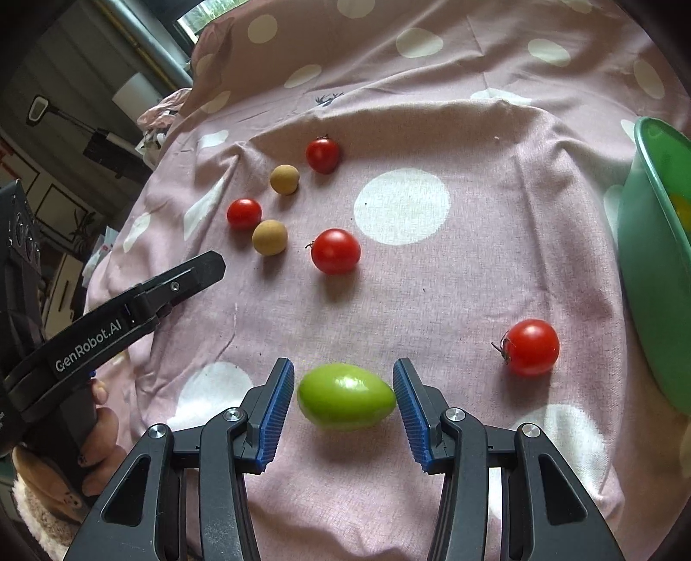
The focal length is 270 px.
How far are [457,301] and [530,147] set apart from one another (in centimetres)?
12.7

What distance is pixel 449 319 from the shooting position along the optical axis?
5.24 inches

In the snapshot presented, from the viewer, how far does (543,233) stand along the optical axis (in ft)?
0.381

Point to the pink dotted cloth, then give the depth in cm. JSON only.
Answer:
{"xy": [432, 302], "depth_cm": 14.0}

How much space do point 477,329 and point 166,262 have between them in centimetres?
27.1

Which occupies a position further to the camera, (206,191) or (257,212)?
(206,191)

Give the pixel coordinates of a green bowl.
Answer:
[648, 268]

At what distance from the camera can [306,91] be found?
29.2cm

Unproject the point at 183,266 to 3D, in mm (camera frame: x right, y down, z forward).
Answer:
(-84, -16, 120)

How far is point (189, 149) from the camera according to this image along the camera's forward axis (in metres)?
0.342

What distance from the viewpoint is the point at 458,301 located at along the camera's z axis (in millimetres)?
135

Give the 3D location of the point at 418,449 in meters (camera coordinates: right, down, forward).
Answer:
(0.023, 0.048, 0.072)

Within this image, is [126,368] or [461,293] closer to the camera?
[461,293]

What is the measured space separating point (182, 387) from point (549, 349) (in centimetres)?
22.6

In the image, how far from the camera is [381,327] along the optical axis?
0.144 metres

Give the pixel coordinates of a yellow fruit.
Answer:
(683, 212)

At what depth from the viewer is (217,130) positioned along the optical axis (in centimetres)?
33.5

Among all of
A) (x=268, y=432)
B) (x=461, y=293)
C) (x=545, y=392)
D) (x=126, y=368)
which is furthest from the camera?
(x=126, y=368)

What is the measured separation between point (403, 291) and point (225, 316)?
12.8 cm

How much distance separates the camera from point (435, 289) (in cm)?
14.2

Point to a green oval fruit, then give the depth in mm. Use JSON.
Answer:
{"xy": [346, 396], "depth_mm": 99}
